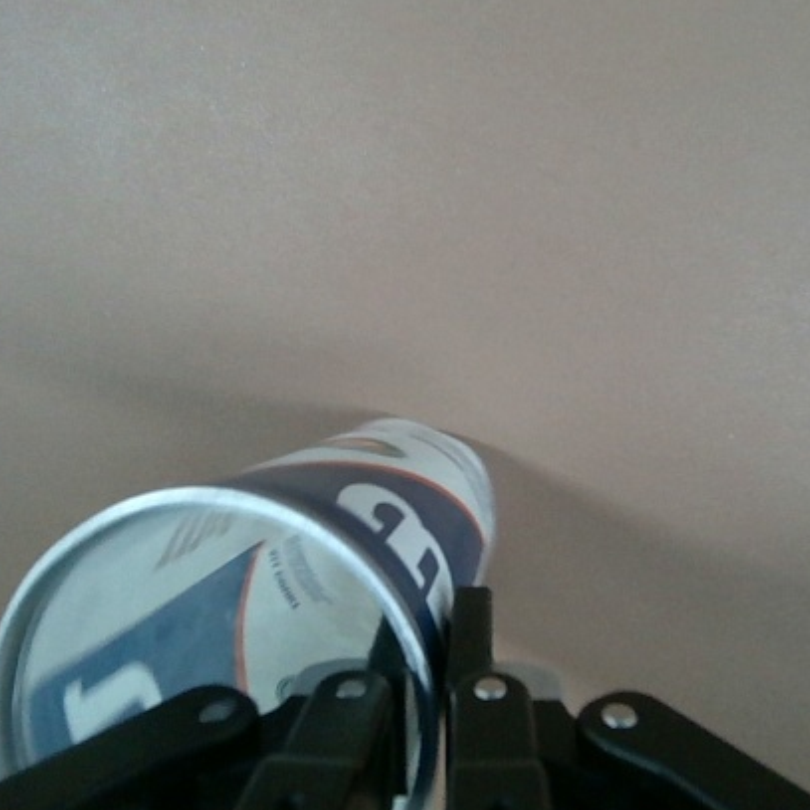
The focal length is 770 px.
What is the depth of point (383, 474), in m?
0.178
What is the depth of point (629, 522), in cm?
32.7
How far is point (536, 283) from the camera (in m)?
0.326
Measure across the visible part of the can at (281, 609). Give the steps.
Actual size ≈ 8.0 cm
Opposite edges: (27, 575), (442, 632)
Size in the image = √((442 - 27)² + (632 - 575)²) = 419 px
